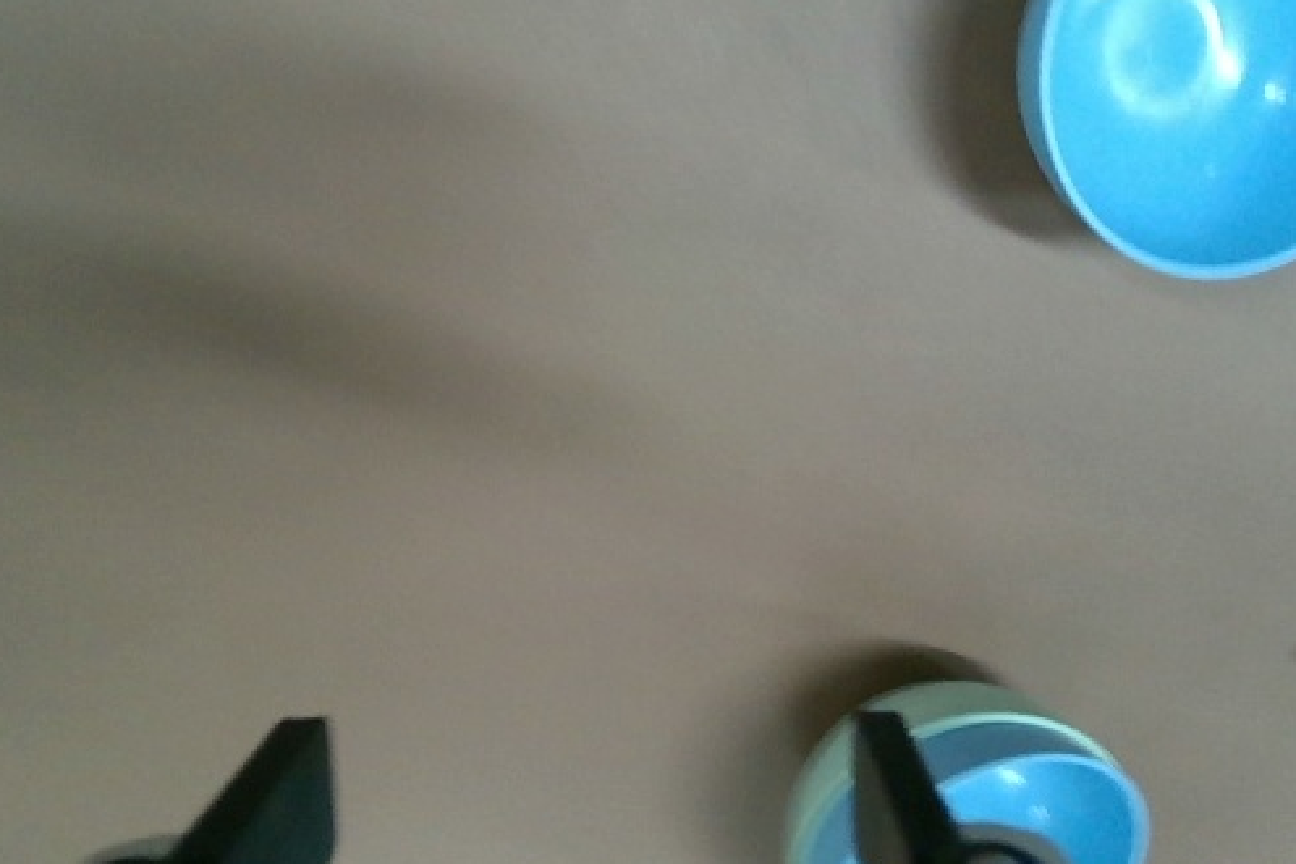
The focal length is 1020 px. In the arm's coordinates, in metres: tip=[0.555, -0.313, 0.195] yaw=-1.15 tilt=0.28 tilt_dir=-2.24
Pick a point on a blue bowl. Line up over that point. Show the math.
Blue bowl: pixel (1237, 48)
Going straight down, the gripper lands at: (551, 350)
Offset right in the image ≈ 0.235 m
Offset up in the image ≈ 0.097 m
Image right, in the arm's axes = (cos(yaw), sin(yaw)) = (cos(-1.15), sin(-1.15)) = (0.408, -0.913)
Image up, in the arm's axes = (-sin(yaw), cos(yaw)) = (0.913, 0.408)
Move = offset right × image right + offset up × image up = 0.235 × (0.408, -0.913) + 0.097 × (0.913, 0.408) = (0.184, -0.175) m
New position = tip + move = (0.555, -0.313) + (0.184, -0.175) = (0.739, -0.488) m
Length of the move = √(0.184² + (-0.175)²) = 0.254 m
Lined up before the move (within 0.02 m)? 0.254 ≥ 0.02, so no
